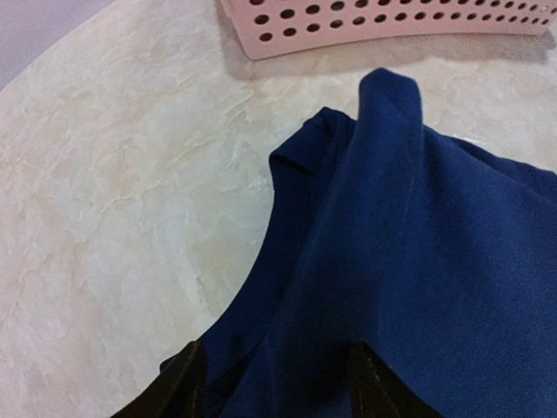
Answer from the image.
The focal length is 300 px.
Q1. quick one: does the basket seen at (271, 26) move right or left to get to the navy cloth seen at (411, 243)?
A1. right

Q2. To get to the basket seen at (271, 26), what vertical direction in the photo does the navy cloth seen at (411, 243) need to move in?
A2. up

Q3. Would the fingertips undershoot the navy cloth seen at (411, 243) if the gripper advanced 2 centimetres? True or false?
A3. True

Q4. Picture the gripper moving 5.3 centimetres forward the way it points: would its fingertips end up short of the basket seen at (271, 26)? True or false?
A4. True

